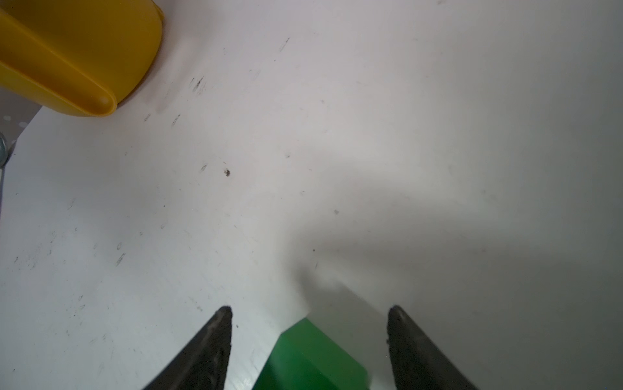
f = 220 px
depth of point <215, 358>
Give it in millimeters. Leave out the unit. 82
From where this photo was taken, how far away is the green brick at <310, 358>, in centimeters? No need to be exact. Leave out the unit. 9
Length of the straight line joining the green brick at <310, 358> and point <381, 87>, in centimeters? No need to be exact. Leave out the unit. 15
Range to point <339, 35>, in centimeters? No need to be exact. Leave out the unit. 17
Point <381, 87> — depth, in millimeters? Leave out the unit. 143
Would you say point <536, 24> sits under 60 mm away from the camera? no
